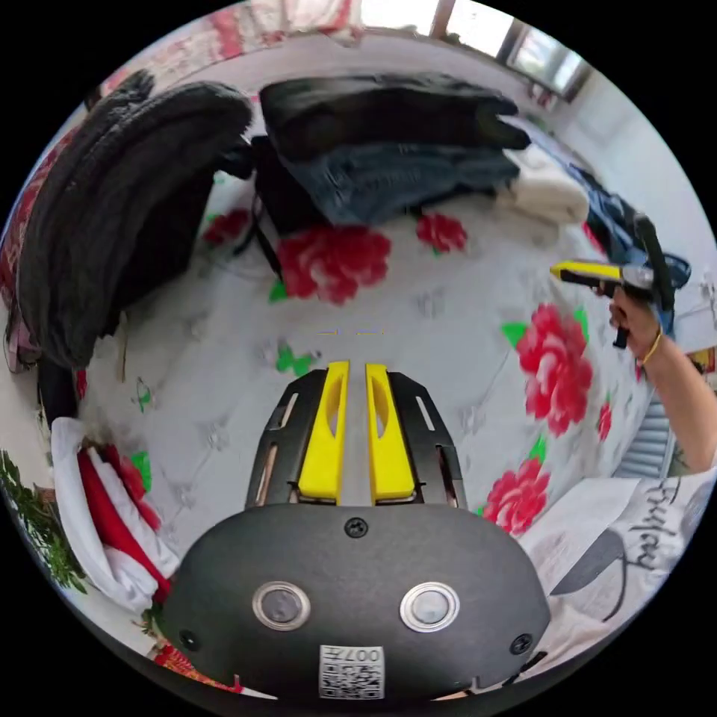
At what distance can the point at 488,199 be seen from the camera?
29.4 cm
